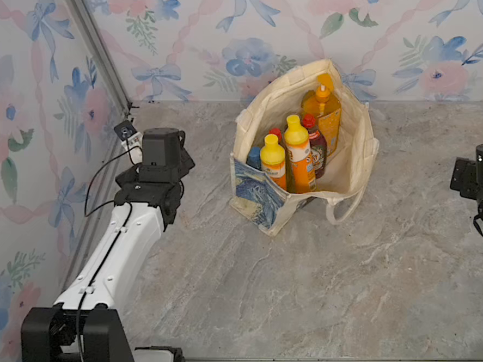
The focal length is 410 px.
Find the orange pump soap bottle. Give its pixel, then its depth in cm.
(325, 108), 100.0 cm
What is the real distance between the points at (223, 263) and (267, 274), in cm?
10.3
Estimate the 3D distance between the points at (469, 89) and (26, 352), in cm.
121.3
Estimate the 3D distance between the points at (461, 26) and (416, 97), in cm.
26.4
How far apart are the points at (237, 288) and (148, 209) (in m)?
0.398
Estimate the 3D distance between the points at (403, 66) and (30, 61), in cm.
92.7
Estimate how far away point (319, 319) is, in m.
0.847
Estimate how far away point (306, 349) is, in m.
0.811
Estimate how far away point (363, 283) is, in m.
0.894
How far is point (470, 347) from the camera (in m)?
0.813
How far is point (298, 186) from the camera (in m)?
0.987
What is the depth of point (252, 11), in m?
1.042
